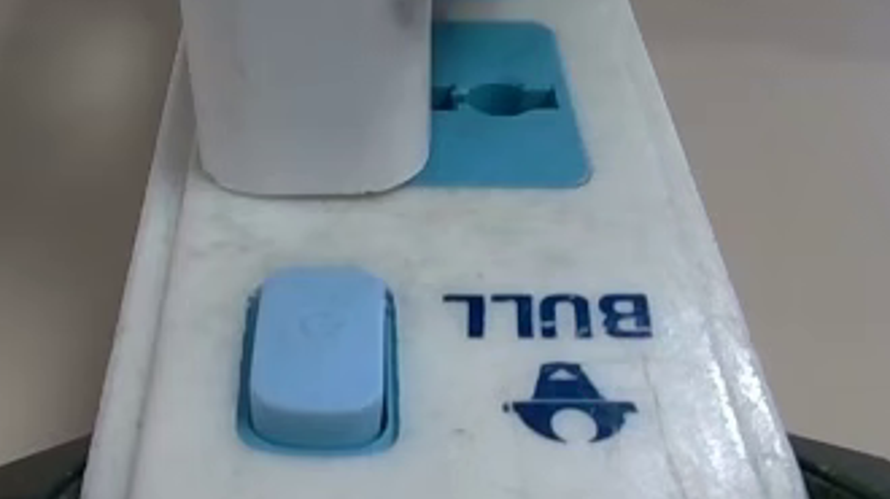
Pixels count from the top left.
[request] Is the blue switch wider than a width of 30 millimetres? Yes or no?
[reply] No
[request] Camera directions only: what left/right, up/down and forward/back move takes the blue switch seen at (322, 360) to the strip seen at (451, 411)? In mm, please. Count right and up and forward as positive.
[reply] (11, -4, 1)
